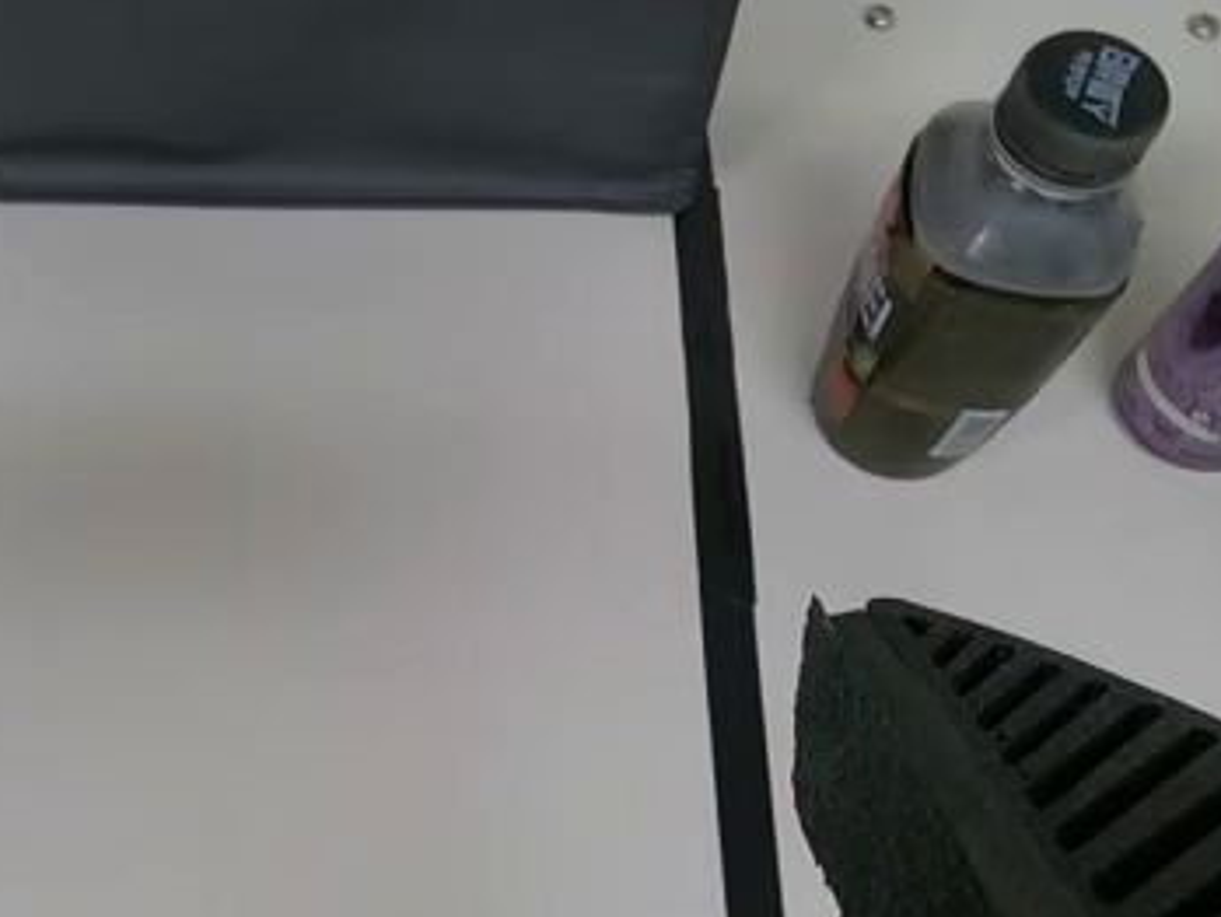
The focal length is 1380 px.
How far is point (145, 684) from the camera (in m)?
0.458
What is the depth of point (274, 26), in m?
0.472
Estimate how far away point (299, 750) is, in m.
0.449
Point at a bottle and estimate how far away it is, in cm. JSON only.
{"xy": [1002, 243], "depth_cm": 38.3}
